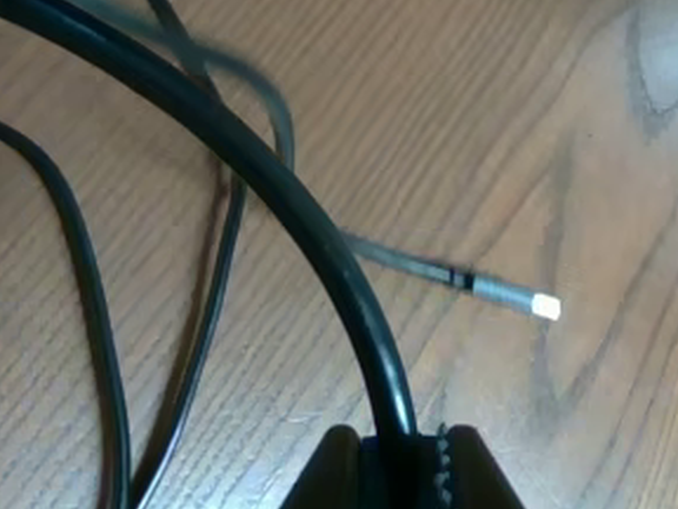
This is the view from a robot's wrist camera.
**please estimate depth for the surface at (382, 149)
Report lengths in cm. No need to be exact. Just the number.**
26

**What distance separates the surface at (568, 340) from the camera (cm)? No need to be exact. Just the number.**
29

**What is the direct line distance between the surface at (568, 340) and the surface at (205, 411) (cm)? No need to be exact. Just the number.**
14

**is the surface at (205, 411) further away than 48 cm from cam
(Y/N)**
N

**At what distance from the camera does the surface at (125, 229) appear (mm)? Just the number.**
219

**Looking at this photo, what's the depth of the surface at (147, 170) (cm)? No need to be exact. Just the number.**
22

